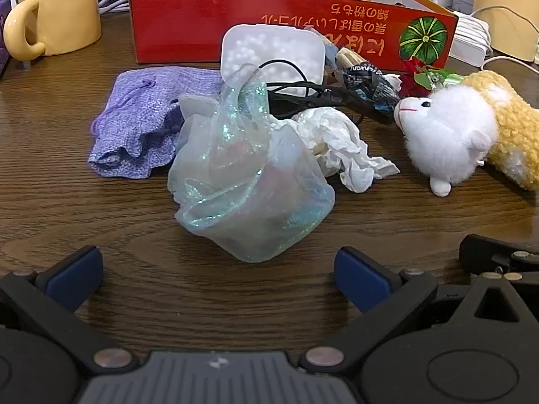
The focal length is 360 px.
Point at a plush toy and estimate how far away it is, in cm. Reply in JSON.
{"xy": [474, 121], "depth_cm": 18.8}
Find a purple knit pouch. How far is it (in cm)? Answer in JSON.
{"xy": [137, 128], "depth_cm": 20.6}
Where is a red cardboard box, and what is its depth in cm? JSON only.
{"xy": [183, 5], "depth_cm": 30.3}
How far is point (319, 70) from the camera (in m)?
0.226
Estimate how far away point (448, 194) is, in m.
0.205
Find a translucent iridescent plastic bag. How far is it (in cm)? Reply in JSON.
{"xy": [247, 186], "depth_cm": 14.3}
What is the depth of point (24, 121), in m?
0.258
